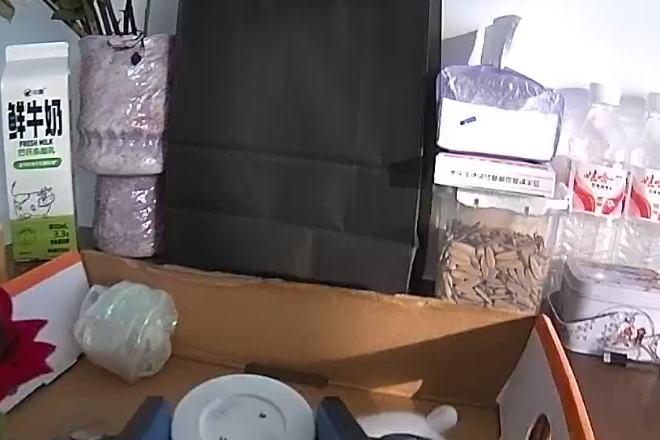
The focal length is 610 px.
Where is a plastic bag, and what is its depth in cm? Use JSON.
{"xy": [127, 322], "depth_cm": 37.9}
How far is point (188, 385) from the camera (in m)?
0.395
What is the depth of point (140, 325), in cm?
37.8
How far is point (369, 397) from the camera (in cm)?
38.5
